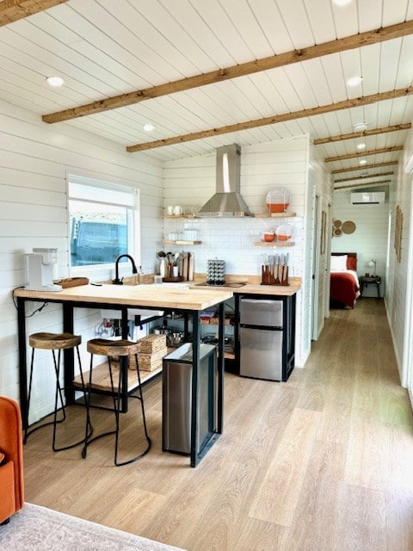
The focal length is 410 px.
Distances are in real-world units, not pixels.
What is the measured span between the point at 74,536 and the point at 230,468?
1043mm

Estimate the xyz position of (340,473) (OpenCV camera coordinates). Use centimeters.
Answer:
(87, 128, 264)

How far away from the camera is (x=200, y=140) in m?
4.58

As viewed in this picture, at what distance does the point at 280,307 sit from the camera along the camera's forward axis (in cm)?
421

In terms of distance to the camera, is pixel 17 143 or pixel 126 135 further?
pixel 126 135

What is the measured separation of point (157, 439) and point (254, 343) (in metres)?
1.67

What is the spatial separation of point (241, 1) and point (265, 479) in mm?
2715

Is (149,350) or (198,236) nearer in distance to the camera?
(149,350)

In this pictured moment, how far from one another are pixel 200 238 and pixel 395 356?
9.72ft

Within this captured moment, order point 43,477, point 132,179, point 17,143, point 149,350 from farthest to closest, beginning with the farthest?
1. point 132,179
2. point 149,350
3. point 17,143
4. point 43,477

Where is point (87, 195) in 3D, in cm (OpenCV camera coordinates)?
(-117, -78, 400)

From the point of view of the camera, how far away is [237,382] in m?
4.34

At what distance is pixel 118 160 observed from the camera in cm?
432

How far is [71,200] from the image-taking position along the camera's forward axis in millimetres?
3777

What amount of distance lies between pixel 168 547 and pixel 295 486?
0.89 m

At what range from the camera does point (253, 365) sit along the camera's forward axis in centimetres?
443

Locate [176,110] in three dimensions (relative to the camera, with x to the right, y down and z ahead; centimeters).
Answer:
(-26, -144, 356)

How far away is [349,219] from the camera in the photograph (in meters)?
10.7

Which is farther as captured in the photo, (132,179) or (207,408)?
(132,179)

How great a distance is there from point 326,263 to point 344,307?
2.11 meters

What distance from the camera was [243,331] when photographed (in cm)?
440

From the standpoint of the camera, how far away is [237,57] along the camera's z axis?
8.59 ft

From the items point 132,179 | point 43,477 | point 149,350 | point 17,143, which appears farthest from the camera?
point 132,179
